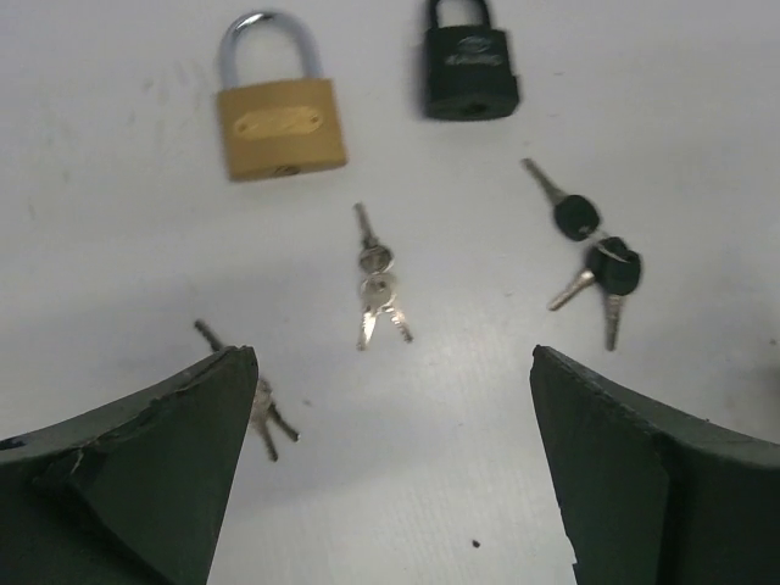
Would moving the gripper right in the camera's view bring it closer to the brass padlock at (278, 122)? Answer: No.
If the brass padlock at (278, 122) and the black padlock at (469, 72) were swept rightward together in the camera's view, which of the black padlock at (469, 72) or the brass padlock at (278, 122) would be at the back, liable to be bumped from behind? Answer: The brass padlock.
